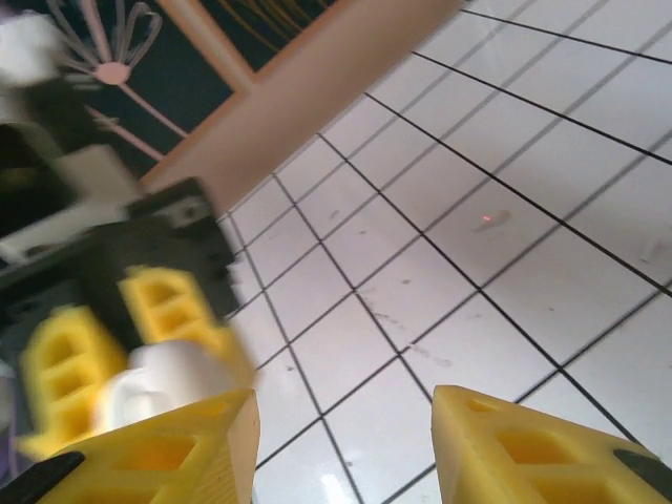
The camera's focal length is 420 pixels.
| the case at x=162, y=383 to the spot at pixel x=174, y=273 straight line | 4.9 centimeters |
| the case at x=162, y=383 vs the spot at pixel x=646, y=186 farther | the spot at pixel x=646, y=186 |
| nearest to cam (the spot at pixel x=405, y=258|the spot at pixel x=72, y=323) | the spot at pixel x=72, y=323 |
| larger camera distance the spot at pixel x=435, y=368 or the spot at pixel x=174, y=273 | the spot at pixel x=435, y=368 |
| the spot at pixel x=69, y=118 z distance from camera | 12.0 centimeters |
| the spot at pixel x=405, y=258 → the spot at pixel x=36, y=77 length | 38.7 centimeters |
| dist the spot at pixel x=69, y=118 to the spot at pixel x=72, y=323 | 6.4 centimeters |
